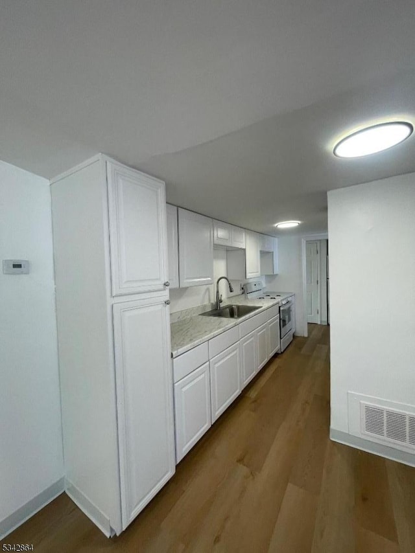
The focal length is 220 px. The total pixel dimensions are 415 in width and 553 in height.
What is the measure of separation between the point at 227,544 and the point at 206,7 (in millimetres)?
2167

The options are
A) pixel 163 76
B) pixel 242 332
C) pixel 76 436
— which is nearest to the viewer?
pixel 163 76

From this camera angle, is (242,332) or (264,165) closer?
(264,165)

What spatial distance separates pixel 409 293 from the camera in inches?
63.3

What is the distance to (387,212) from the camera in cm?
166

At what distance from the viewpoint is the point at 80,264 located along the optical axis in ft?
4.26

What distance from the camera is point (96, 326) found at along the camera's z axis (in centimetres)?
123

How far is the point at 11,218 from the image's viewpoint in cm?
131

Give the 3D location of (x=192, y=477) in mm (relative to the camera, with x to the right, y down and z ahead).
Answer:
(-104, 1433, 1591)

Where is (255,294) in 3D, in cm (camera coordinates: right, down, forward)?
(94, 36, 436)

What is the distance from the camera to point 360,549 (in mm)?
1147

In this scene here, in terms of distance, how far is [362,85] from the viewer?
0.76 m

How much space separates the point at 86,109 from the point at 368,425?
2.67 m

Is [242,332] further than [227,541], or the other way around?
[242,332]

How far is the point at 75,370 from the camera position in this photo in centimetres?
139

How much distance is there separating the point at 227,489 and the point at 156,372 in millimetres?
938

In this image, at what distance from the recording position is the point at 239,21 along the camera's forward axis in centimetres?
56

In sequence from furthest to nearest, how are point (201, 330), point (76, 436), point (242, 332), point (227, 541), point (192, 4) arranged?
point (242, 332), point (201, 330), point (76, 436), point (227, 541), point (192, 4)

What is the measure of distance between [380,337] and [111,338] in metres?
1.91

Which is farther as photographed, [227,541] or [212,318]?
[212,318]

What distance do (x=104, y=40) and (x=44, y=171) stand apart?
1037 millimetres

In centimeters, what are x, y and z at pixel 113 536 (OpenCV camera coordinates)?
(-52, 145, 124)

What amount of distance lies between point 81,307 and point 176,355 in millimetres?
701
